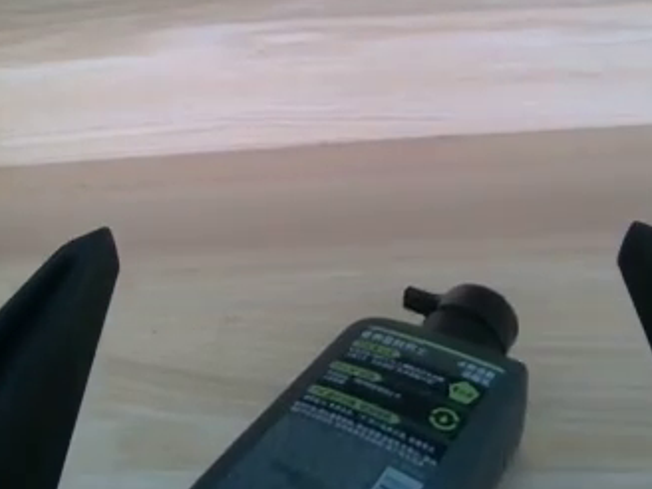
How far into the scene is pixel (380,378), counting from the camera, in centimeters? 21.0 cm
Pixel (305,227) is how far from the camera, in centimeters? 41.7 cm
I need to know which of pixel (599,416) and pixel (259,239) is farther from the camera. pixel (259,239)
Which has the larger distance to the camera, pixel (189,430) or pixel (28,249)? pixel (28,249)
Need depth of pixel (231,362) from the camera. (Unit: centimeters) 30.5 cm
